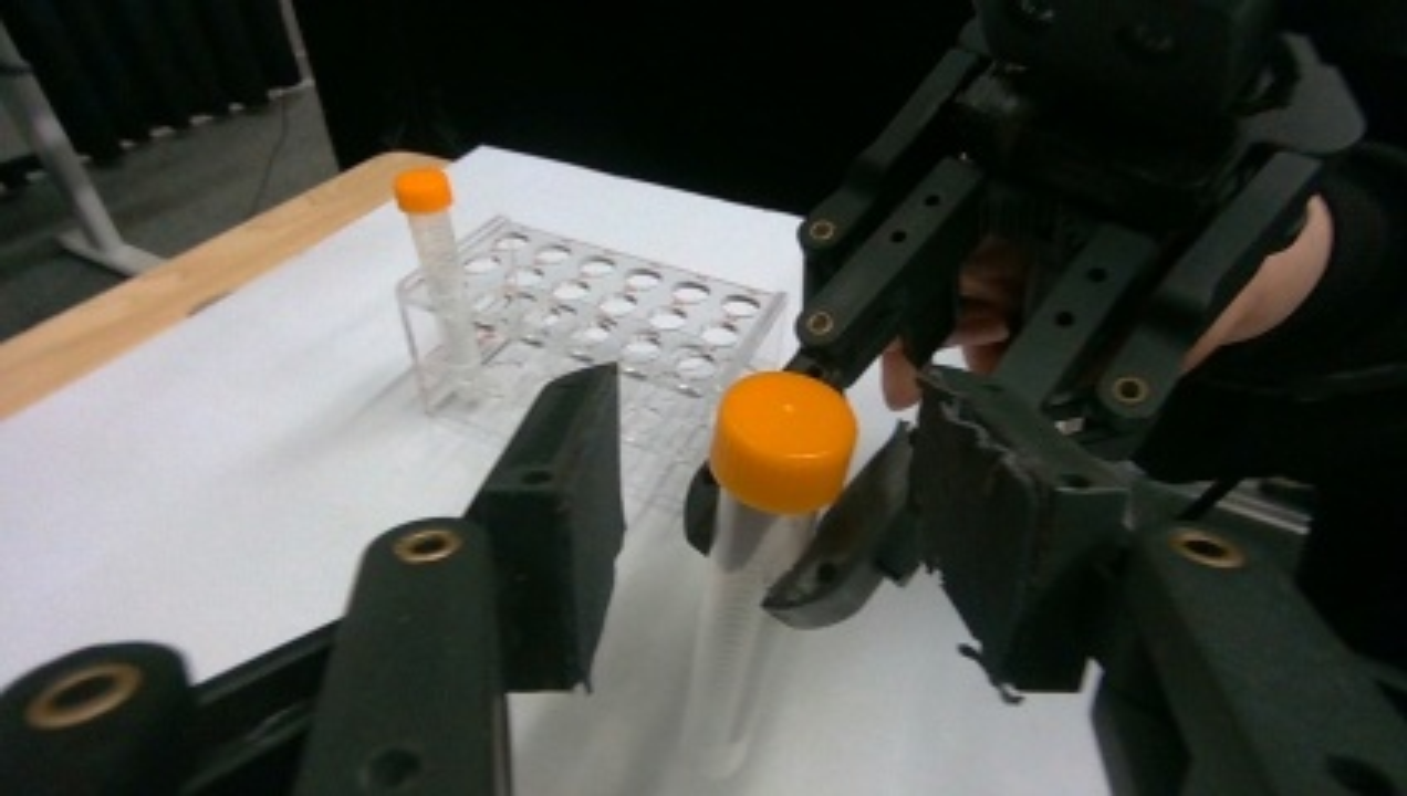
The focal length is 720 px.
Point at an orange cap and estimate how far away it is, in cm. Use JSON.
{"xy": [788, 429], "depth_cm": 10.5}
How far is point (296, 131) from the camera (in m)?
2.140
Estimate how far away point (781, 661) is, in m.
0.266
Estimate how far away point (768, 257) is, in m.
0.486
